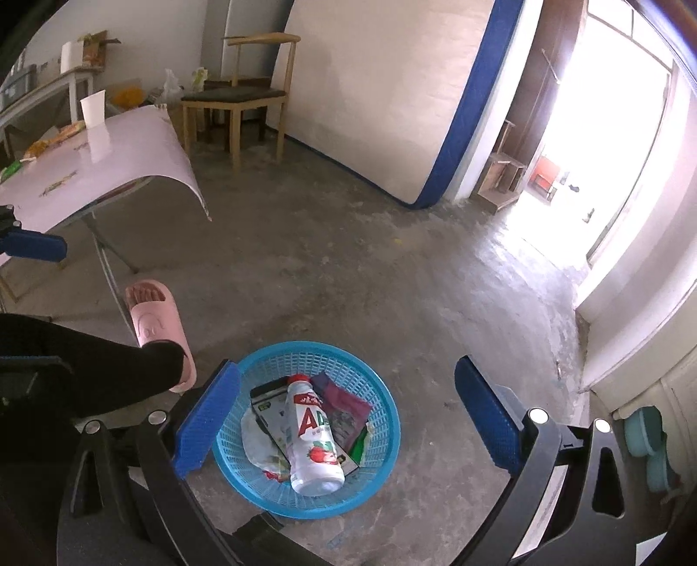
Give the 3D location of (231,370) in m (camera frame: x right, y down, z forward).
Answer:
(-0.049, 0.035, 0.103)

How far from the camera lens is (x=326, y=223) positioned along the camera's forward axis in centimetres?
98.6

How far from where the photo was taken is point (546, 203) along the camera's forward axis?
205.7cm

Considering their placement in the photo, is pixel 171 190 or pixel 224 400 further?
pixel 171 190

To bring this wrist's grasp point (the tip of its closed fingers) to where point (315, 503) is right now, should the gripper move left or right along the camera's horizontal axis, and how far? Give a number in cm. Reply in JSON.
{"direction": "left", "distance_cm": 4.0}

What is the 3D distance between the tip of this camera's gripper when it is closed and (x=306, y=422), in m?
0.247

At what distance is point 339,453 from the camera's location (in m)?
0.340

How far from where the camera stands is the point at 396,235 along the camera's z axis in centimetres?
101.5

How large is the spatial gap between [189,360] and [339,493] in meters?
0.410

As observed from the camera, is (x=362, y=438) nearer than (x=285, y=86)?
Yes

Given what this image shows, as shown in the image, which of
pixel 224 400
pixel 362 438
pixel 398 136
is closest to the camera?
pixel 224 400

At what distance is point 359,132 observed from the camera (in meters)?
1.174

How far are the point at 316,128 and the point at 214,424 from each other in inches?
63.06

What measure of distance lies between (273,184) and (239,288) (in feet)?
2.070

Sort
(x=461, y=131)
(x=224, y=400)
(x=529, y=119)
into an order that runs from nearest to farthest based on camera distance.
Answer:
(x=224, y=400), (x=461, y=131), (x=529, y=119)

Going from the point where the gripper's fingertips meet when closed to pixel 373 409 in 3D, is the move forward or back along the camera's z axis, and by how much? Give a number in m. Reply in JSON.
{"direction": "forward", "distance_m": 0.248}

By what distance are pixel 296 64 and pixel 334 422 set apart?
6.034ft

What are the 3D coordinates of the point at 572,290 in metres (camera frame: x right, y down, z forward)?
(1.223, 0.018, 1.065)

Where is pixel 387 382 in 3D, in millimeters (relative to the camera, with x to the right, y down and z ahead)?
(99, 226, 602)

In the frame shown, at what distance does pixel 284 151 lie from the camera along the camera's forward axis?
141.5cm

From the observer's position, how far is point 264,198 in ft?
3.398

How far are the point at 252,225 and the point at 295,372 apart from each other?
25.71 inches

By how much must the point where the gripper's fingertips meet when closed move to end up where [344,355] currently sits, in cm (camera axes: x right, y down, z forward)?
(-0.3, 6.5, 26.6)

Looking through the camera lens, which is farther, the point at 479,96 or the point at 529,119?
the point at 529,119

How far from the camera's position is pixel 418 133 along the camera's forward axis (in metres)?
0.974

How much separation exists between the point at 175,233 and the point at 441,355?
37.52 inches

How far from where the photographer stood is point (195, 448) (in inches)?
2.68
